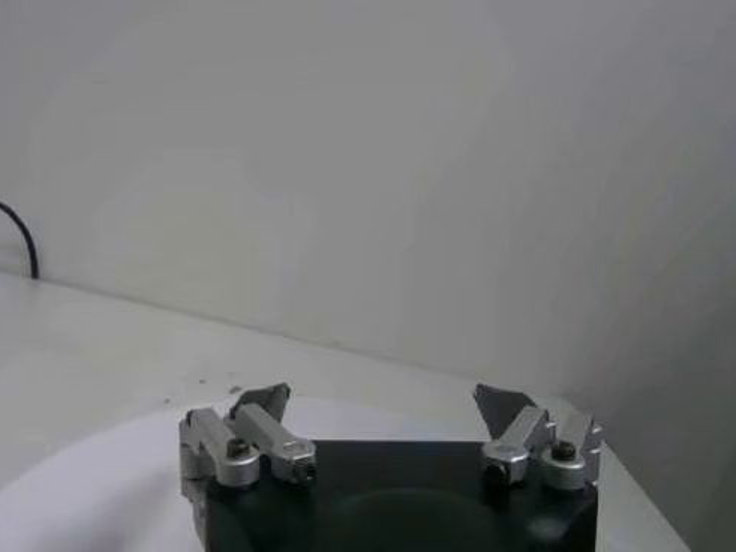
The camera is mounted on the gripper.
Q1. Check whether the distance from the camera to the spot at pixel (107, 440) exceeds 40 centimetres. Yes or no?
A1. no

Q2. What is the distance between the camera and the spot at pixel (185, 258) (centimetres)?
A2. 55.6 centimetres

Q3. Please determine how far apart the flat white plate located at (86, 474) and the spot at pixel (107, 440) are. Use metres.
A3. 0.024 metres

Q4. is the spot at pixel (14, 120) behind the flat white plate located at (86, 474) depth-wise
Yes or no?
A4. yes

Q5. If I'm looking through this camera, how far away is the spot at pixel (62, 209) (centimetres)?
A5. 55.5 centimetres

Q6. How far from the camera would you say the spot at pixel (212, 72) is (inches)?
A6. 20.2 inches

